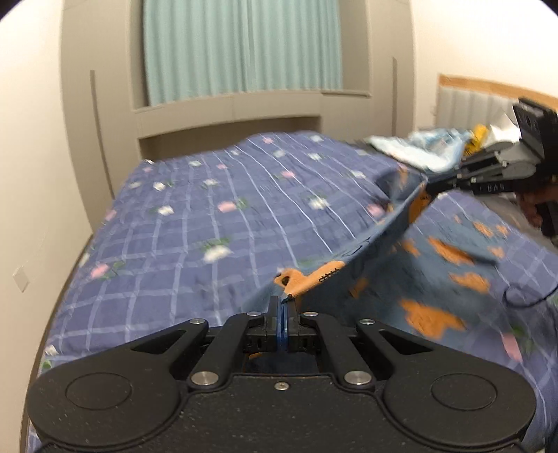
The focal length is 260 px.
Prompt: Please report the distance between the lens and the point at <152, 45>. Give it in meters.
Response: 1.491

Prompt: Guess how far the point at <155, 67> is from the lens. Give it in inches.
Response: 63.2

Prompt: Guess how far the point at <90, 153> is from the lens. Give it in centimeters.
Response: 138.3

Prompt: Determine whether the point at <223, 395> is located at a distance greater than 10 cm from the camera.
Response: No.

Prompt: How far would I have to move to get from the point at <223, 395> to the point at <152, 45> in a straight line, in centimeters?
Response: 244.0

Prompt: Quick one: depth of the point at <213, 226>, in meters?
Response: 0.555

